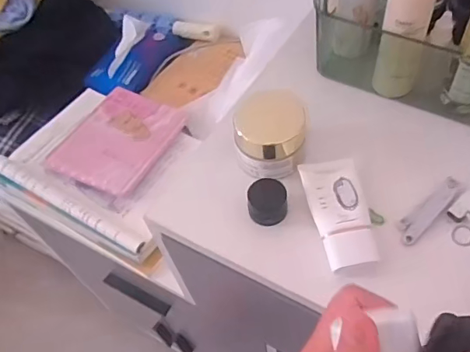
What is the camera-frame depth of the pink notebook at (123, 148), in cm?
64.6
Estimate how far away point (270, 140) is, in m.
0.388
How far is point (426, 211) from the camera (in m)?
0.392
